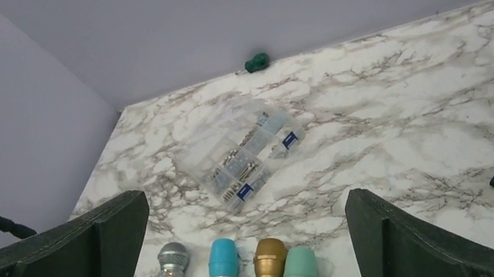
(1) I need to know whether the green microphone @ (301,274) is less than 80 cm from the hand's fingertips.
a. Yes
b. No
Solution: a.
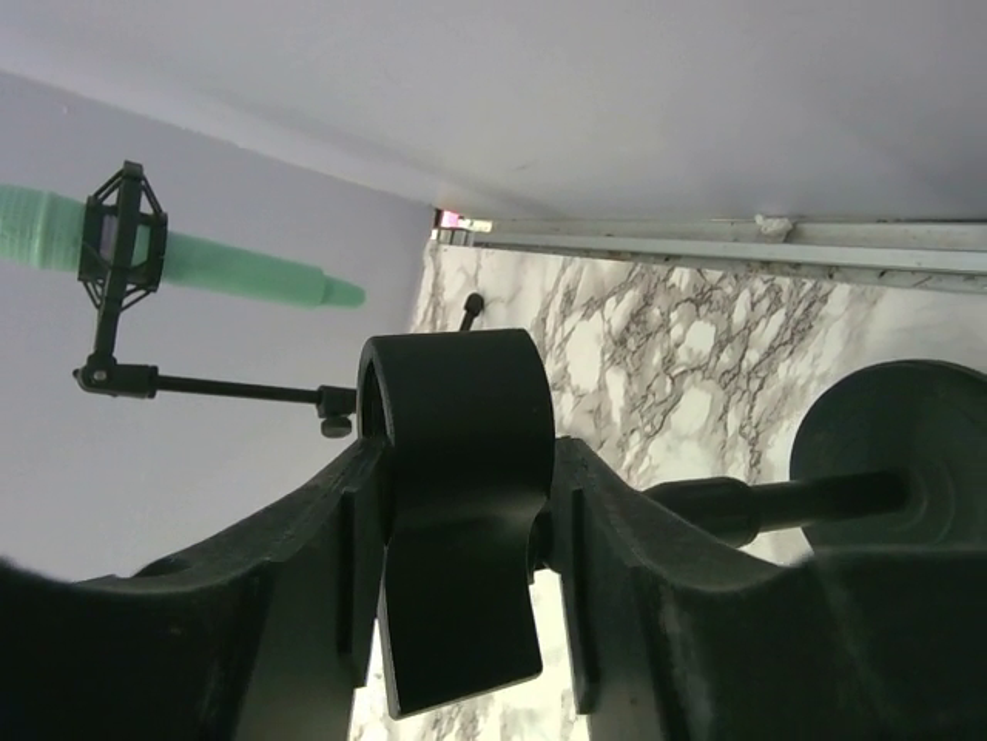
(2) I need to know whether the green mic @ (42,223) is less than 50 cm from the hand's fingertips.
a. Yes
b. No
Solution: a.
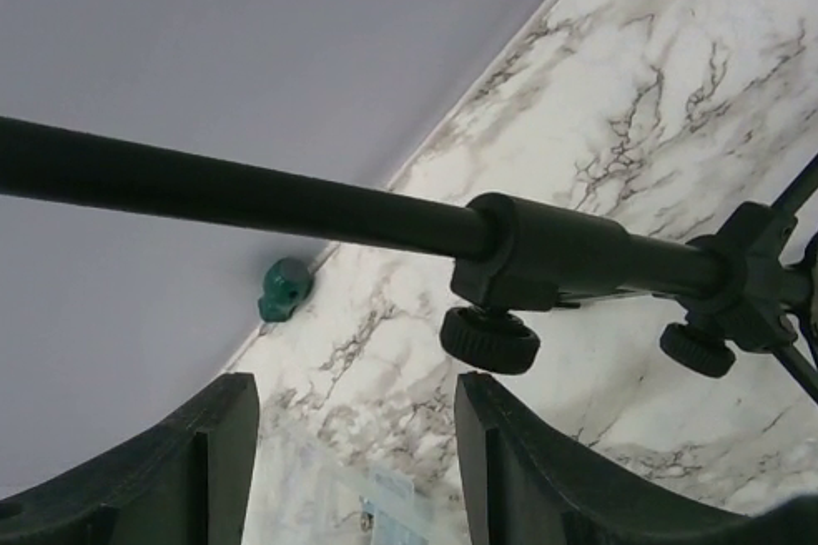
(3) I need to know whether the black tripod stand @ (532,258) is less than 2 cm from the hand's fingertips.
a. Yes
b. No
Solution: b.
